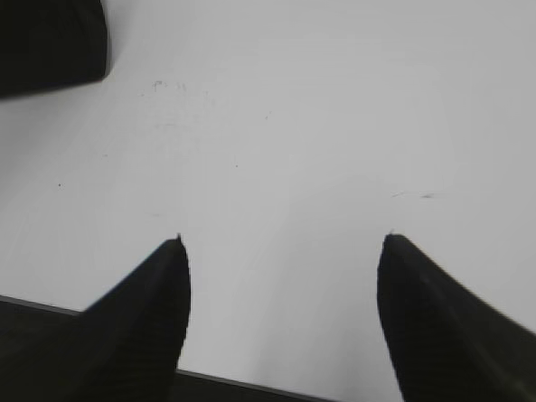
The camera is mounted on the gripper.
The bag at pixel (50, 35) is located thirty-nine centimetres from the end effector's fingertips.
